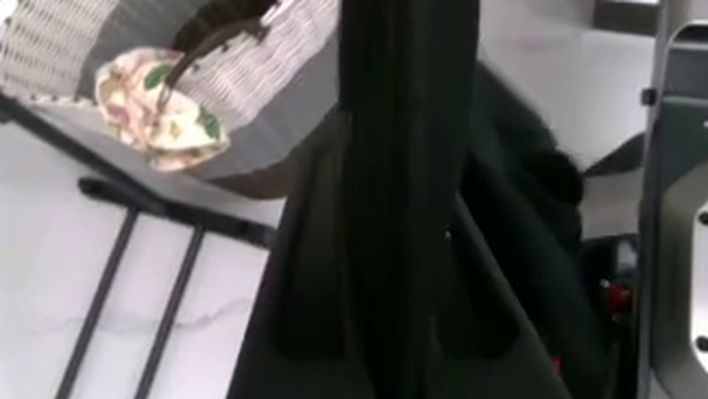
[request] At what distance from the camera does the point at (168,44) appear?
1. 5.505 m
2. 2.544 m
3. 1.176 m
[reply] 3
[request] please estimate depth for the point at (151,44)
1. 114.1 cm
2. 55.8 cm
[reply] 1
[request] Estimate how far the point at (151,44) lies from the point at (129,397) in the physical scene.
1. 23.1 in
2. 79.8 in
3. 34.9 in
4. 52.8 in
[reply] 1
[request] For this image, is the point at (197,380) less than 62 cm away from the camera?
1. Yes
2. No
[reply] 2
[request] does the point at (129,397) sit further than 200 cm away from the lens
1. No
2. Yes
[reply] 1
